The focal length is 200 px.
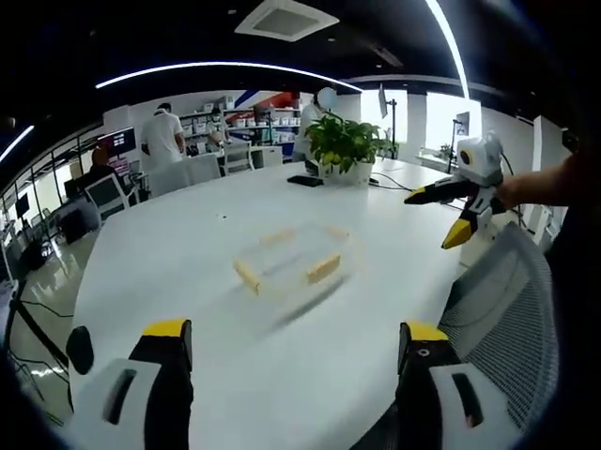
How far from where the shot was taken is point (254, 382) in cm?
17.8

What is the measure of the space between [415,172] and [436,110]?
4.900 m

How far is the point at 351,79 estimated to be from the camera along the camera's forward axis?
15.800ft

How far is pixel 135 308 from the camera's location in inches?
9.88

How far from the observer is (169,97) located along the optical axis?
12.690 feet

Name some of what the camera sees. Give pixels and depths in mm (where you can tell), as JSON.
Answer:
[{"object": "clear plastic food container", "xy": [292, 262]}, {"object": "dark phone-like slab", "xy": [306, 181], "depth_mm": 870}, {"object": "white counter", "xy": [169, 253], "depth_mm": 409}, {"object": "grey mesh chair", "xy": [498, 319]}, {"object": "potted plant", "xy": [345, 145], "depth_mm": 765}]

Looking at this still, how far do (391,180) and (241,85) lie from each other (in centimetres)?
609.3

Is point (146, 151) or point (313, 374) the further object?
point (146, 151)

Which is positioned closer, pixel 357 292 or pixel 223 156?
pixel 357 292

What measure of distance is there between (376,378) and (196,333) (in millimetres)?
246

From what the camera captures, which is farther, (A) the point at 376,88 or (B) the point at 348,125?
(A) the point at 376,88

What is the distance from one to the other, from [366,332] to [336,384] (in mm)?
88

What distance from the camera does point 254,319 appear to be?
0.863 ft

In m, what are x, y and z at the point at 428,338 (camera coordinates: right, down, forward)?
(0.067, 0.054, 0.073)

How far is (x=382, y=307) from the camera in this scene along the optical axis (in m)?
0.273

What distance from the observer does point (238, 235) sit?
477 millimetres

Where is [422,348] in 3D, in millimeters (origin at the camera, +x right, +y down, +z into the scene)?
(59, 55, 67)

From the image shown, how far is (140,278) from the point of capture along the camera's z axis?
1.057 ft
